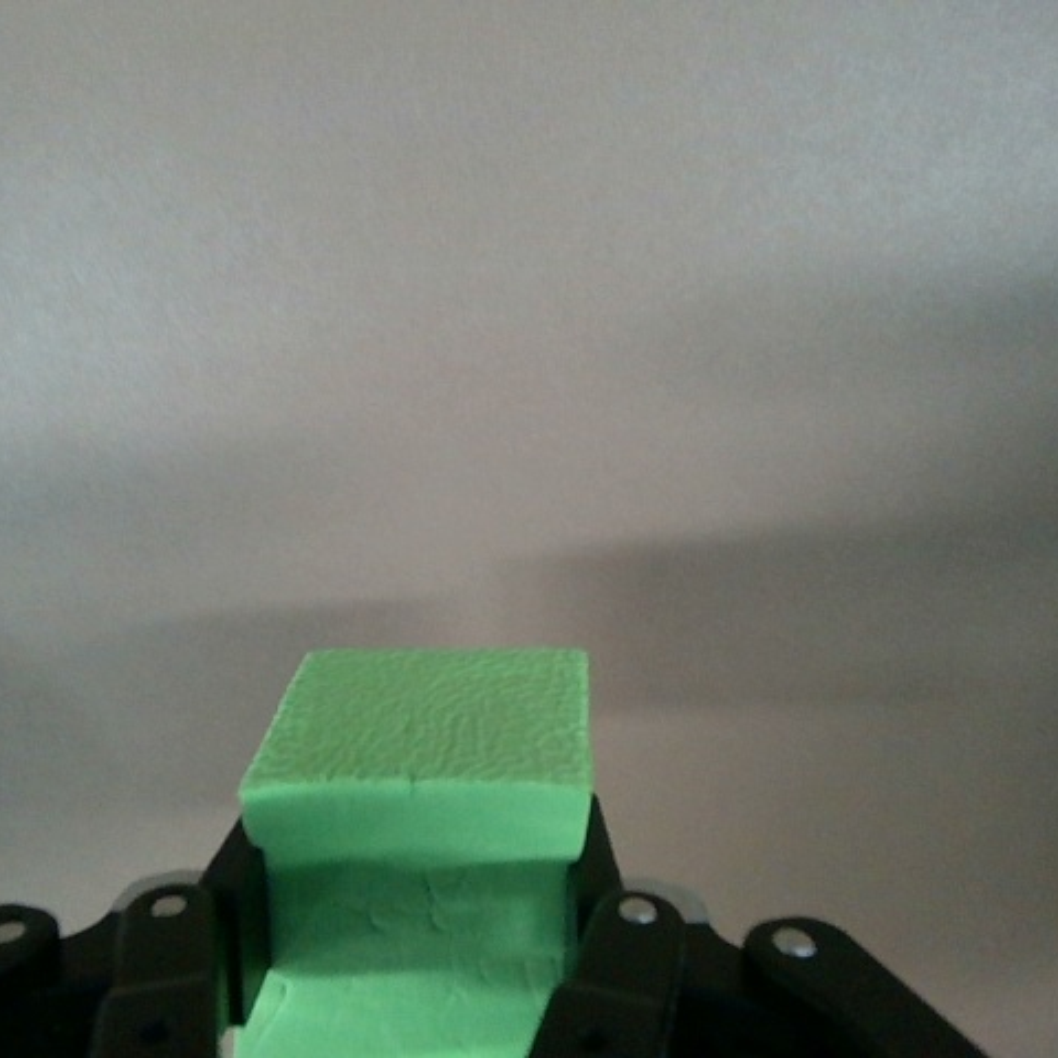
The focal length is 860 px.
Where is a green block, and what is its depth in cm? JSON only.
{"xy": [419, 781], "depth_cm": 12.9}
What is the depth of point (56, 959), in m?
0.108
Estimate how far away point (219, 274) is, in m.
0.263
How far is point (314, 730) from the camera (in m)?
0.146
